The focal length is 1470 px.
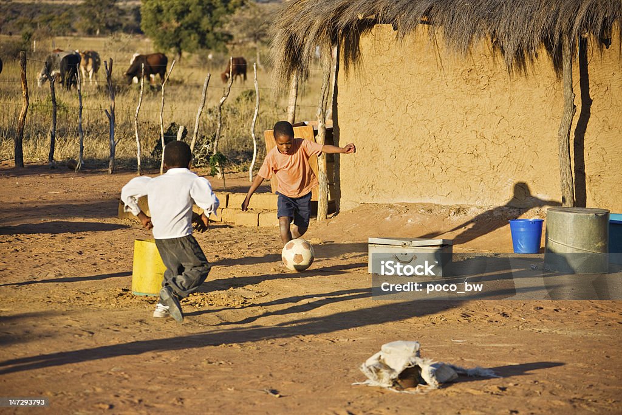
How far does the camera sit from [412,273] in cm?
1414

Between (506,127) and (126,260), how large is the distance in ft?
17.9

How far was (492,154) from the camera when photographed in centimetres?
1839

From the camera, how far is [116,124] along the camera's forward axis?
33937mm

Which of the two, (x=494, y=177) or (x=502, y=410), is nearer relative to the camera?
(x=502, y=410)

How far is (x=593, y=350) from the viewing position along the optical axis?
9602 millimetres

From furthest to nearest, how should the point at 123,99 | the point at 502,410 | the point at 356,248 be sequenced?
the point at 123,99
the point at 356,248
the point at 502,410

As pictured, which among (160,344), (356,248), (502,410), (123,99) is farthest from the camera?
(123,99)

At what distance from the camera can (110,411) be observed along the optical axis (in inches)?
280

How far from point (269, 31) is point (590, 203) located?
527 cm

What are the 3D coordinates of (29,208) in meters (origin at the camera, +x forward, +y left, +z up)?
(21.27, 4.08, -0.01)

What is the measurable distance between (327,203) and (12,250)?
5.44 metres

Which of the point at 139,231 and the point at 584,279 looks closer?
the point at 584,279

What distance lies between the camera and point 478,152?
18516 mm

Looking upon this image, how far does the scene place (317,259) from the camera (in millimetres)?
15805

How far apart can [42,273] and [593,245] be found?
5.30 meters

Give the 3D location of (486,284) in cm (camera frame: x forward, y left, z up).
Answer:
(1358, -163, -71)

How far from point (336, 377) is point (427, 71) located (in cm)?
1094

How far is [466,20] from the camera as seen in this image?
17.5 metres

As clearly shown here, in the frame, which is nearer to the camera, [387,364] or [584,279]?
[387,364]

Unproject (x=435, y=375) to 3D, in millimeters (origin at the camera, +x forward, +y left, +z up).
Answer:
(7977, -676, -912)

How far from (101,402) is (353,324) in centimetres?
371

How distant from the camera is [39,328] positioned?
32.4 feet
